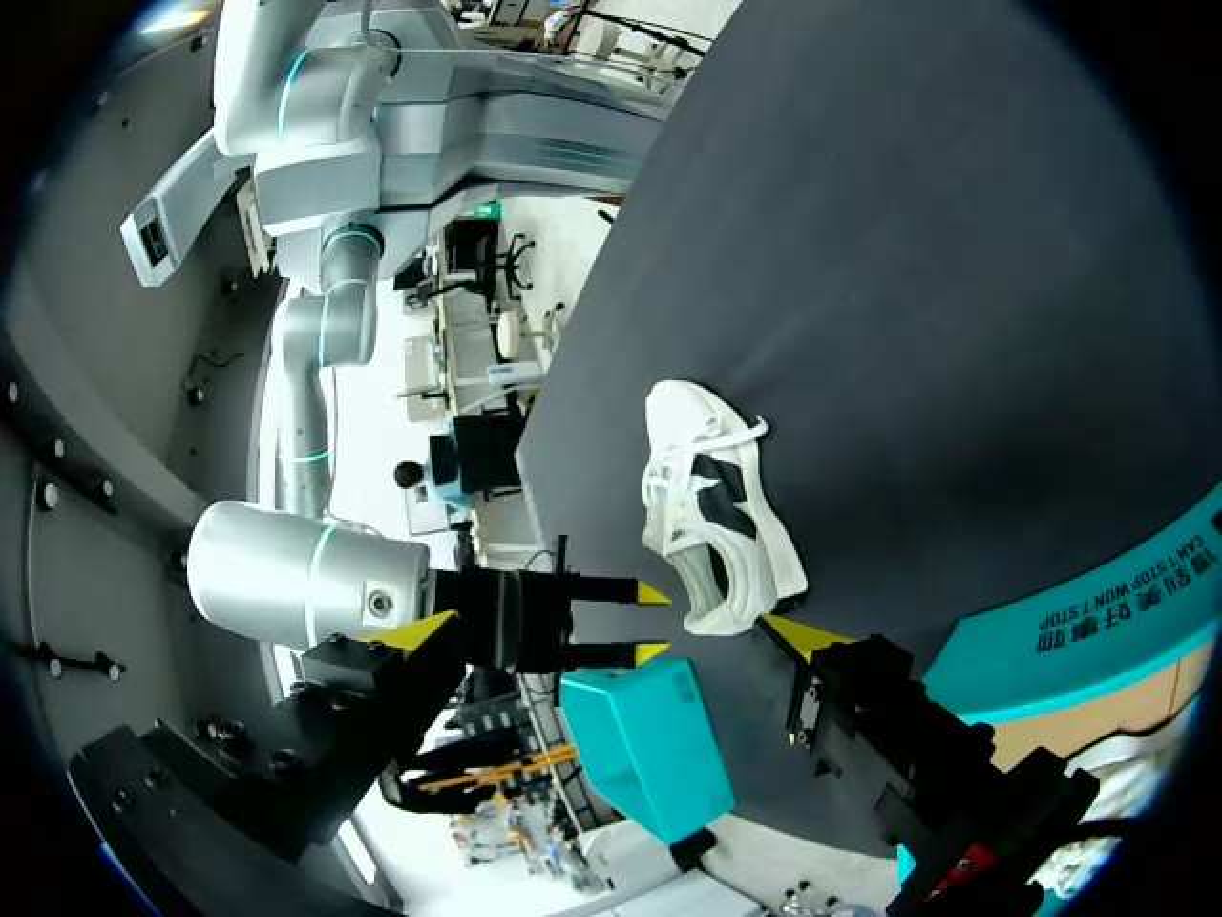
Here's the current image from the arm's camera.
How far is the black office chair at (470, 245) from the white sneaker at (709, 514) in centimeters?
434.4 cm

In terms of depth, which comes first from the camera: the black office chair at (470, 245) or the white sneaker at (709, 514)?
The white sneaker

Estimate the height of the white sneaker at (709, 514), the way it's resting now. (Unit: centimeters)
10.7 cm

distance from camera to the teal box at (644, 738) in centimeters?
48.3 cm

